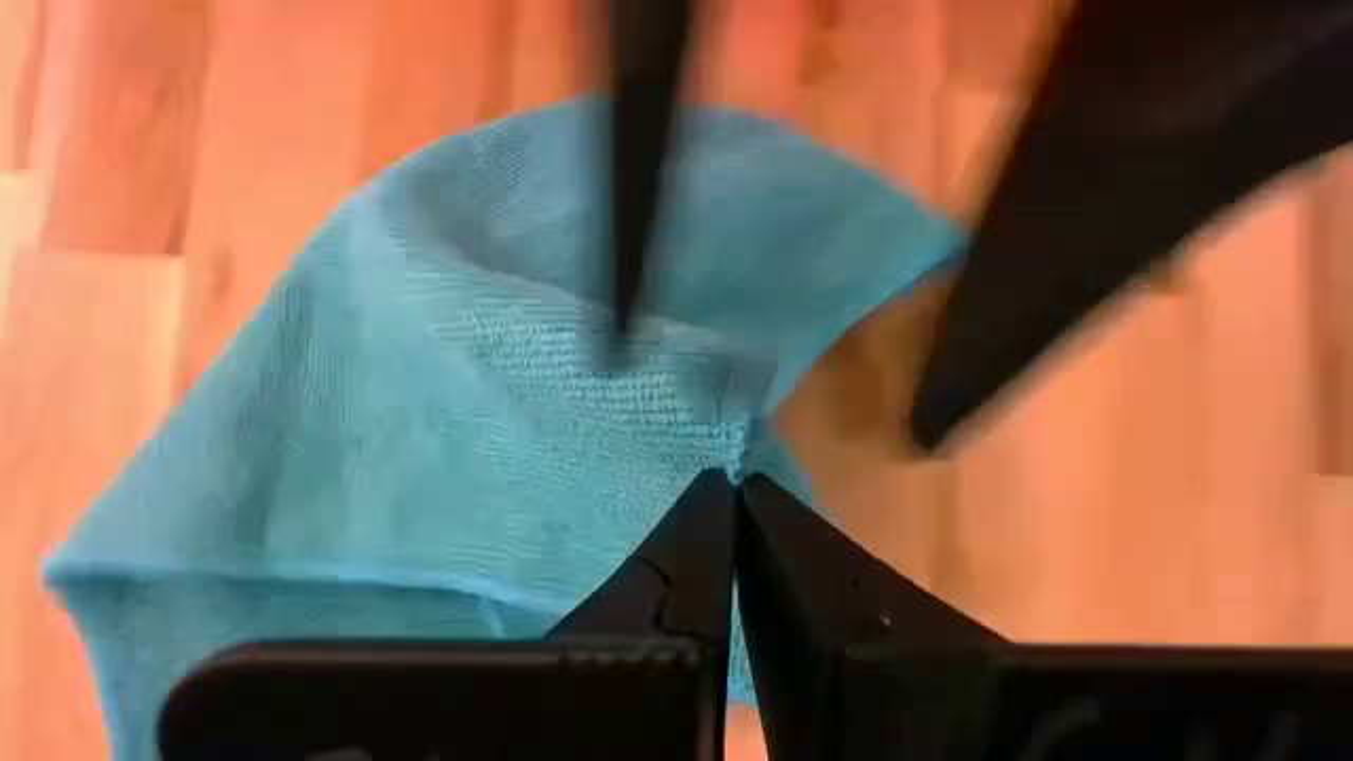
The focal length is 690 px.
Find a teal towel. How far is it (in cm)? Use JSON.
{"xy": [707, 432], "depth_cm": 15.9}
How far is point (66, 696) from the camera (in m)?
0.17
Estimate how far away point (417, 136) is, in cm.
19.6
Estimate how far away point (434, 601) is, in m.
0.18
